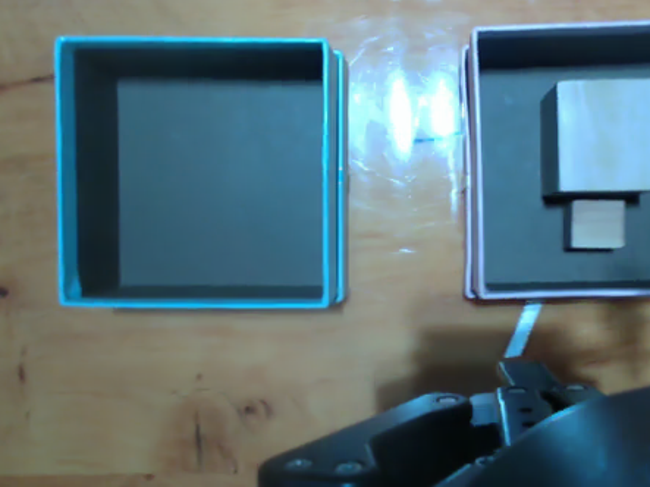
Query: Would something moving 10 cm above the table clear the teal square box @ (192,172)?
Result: yes
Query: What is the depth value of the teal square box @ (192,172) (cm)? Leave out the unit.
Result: 42.9
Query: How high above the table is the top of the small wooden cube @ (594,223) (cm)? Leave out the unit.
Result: 4.1
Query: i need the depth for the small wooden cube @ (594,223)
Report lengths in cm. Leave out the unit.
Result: 39.3
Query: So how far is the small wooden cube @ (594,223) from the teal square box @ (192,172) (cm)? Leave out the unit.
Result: 25.4
